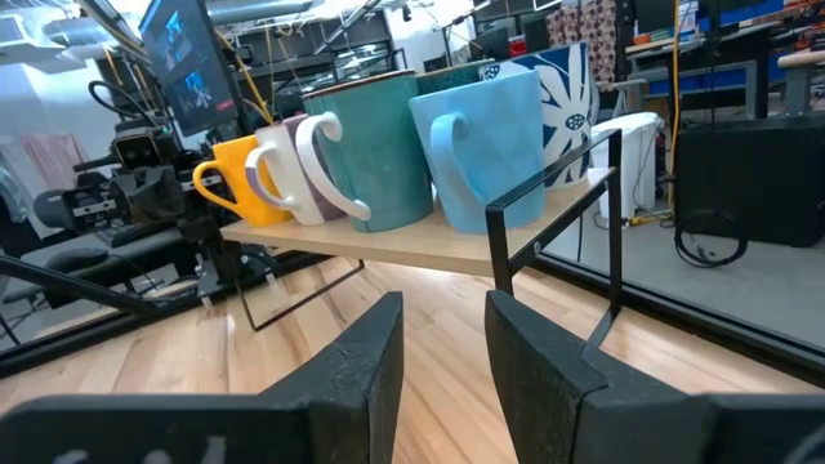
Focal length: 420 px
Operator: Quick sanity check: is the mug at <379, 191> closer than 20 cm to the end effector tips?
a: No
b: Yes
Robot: a
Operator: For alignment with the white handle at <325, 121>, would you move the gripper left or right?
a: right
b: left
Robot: b
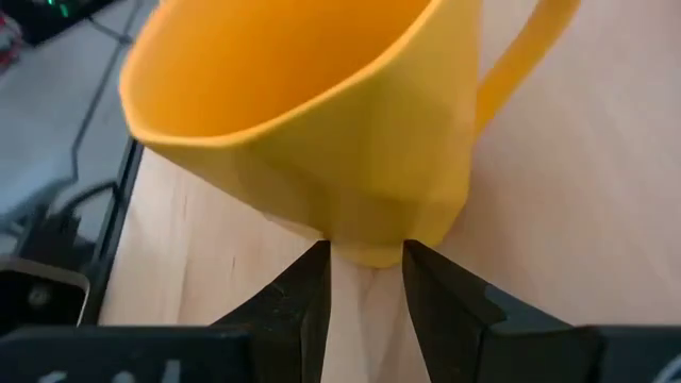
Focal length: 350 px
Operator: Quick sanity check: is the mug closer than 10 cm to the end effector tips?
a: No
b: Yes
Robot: b
